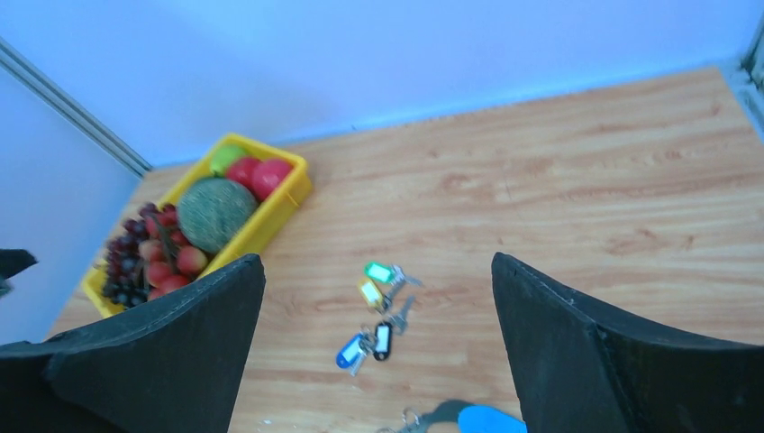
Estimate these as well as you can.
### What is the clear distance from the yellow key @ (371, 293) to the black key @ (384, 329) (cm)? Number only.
2

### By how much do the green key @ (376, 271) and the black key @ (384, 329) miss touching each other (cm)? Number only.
5

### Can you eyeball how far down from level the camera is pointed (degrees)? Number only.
49

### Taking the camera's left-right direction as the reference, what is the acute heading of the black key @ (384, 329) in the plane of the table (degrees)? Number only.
81

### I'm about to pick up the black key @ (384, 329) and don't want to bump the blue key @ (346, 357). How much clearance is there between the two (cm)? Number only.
2

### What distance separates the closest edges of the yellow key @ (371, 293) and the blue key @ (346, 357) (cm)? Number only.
4

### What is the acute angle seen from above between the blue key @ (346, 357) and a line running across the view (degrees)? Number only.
49

